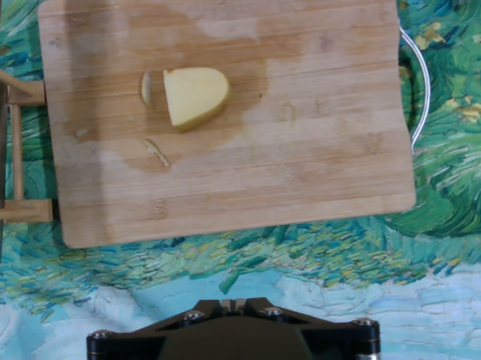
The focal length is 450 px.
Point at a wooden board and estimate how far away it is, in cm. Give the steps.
Position in the image: (299, 159)
Edges: (50, 125), (399, 90)
Span in pixels = sqrt((399 - 50)^2 + (125 - 90)^2) = 351 px
Real span ≈ 32.7 cm
Distance = focal length * real span / span in pixels = 450 * 32.7 / 351 = 41.9 cm
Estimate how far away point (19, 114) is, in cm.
43.3
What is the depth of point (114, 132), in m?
0.424
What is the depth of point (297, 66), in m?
0.424
